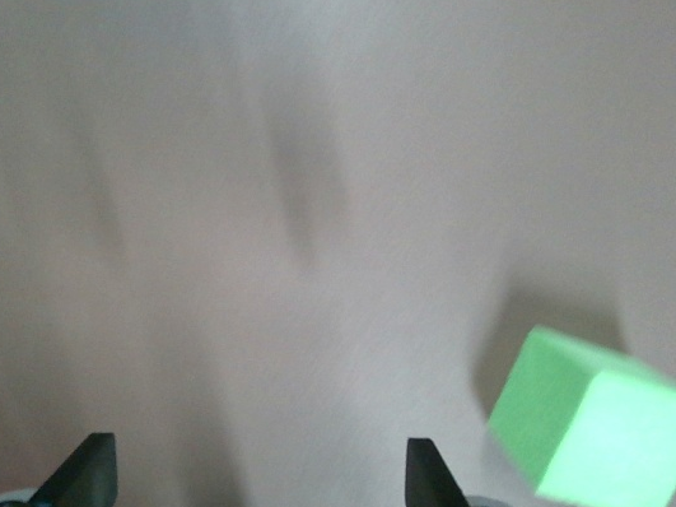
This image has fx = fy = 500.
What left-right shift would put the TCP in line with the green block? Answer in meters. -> right: 0.141
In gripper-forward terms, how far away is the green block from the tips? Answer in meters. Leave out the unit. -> 0.044
